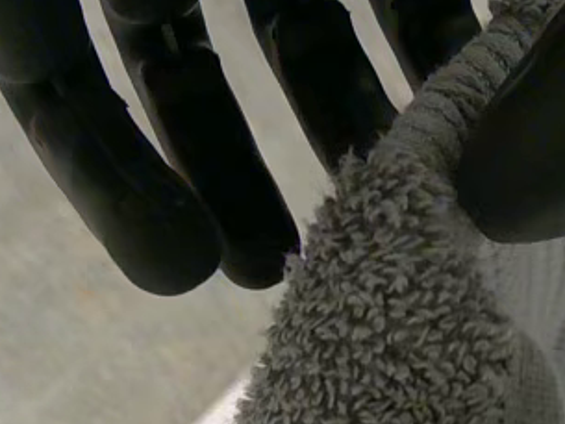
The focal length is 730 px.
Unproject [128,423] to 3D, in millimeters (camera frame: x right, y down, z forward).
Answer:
(-146, 202, 694)

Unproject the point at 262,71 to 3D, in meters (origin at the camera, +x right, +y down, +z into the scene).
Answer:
(-0.017, -0.133, 0.723)

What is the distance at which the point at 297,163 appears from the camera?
734mm

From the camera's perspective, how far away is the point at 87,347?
0.685 meters

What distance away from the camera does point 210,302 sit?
0.713 m

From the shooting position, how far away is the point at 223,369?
717 millimetres

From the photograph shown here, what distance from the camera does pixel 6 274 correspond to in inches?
26.31

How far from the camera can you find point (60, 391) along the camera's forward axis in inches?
26.75

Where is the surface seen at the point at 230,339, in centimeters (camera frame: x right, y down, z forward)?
(-5.0, 12.7, 71.8)

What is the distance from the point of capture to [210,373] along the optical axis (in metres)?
0.714

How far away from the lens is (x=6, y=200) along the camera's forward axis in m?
0.668

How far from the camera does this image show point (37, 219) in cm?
67.4
